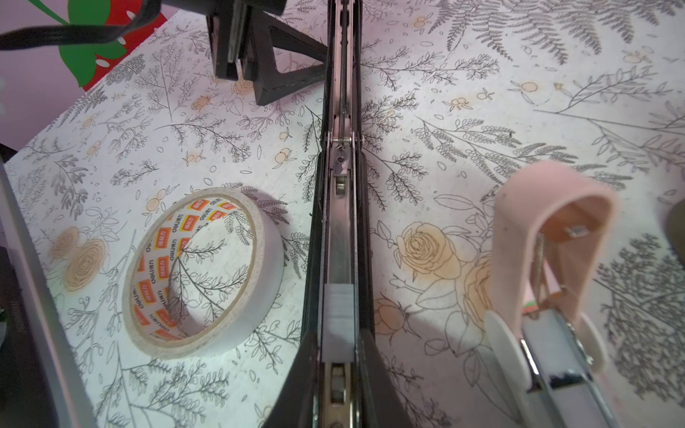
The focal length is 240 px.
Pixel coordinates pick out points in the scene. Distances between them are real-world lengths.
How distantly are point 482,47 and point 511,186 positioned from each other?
164mm

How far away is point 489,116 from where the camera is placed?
0.15 m

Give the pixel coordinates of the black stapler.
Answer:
(340,250)

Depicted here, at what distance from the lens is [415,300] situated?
12.0 centimetres

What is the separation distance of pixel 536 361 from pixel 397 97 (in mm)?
161

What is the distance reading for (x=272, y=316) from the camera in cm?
13.5

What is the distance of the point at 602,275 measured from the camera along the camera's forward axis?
106 millimetres

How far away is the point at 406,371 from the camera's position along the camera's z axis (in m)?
0.11

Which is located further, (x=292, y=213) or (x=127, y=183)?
(x=127, y=183)

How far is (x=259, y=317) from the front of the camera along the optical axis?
132 millimetres

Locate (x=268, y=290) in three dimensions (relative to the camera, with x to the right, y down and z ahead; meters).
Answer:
(-0.038, 0.042, 0.131)

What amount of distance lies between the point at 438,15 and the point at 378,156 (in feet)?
0.47

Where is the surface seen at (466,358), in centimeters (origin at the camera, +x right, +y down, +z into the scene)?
(5.7, 6.3, 10.6)

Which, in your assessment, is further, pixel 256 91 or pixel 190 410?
pixel 256 91

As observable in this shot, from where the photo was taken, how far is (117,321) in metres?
0.16

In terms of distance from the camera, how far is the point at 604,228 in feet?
0.20

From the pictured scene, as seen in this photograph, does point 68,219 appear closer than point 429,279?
No

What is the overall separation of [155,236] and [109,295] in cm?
6.7
